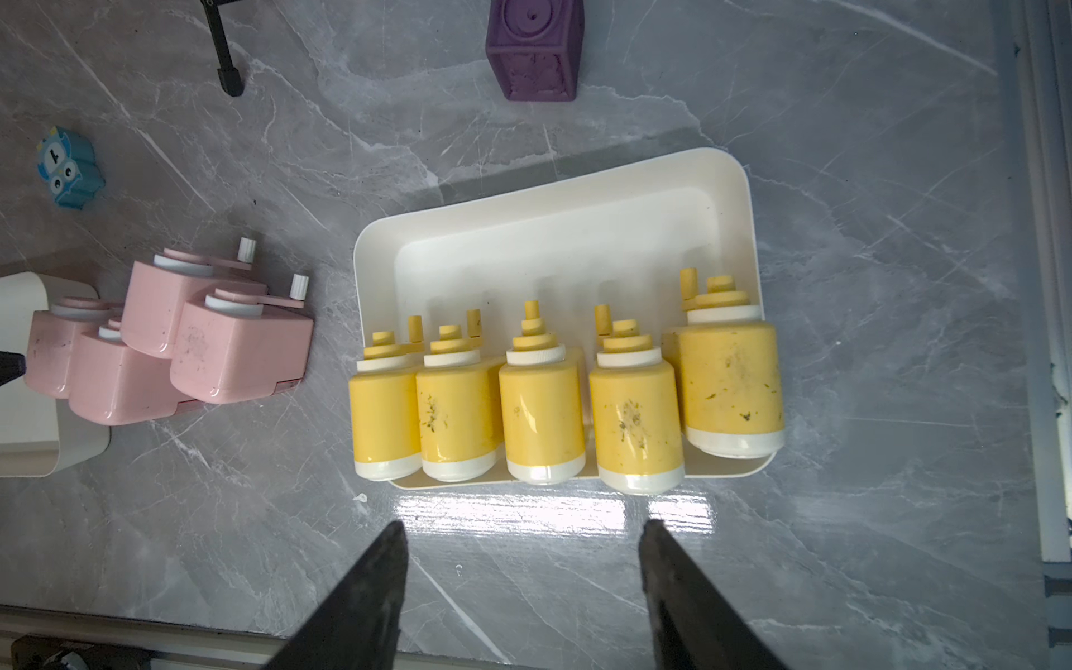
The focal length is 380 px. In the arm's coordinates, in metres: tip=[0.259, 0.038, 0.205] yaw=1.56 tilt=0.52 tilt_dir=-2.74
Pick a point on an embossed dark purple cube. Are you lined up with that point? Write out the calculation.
Embossed dark purple cube: at (534, 29)
Spot straight below the gripper: (574, 428)
Offset right in the picture ≈ -0.028 m
Offset up in the picture ≈ 0.228 m
Picture right, in the arm's axes = (cos(yaw), sin(yaw)) = (cos(1.56), sin(1.56)) = (0.011, 1.000)
Picture up, in the arm's axes = (-sin(yaw), cos(yaw)) = (-1.000, 0.011)
Move = offset right × picture right + offset up × picture up = -0.028 × (0.011, 1.000) + 0.228 × (-1.000, 0.011) = (-0.228, -0.025) m
New position = tip + move = (0.259, 0.038) + (-0.228, -0.025) = (0.031, 0.013) m
Length of the move = √((-0.228)² + (-0.025)²) = 0.229 m
Lined up (within 0.02 m)? 0.229 ≥ 0.02, so no
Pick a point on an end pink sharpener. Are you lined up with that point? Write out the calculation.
End pink sharpener: at (243, 340)
Spot straight below the gripper: (574, 428)
Offset right in the picture ≈ -0.239 m
Offset up in the picture ≈ 0.042 m
Picture right, in the arm's axes = (cos(yaw), sin(yaw)) = (cos(1.56), sin(1.56)) = (0.011, 1.000)
Picture up, in the arm's axes = (-sin(yaw), cos(yaw)) = (-1.000, 0.011)
Move = offset right × picture right + offset up × picture up = -0.239 × (0.011, 1.000) + 0.042 × (-1.000, 0.011) = (-0.045, -0.239) m
New position = tip + move = (0.259, 0.038) + (-0.045, -0.239) = (0.214, -0.201) m
Length of the move = √((-0.045)² + (-0.239)²) = 0.243 m
Lined up (within 0.02 m)? 0.243 ≥ 0.02, so no
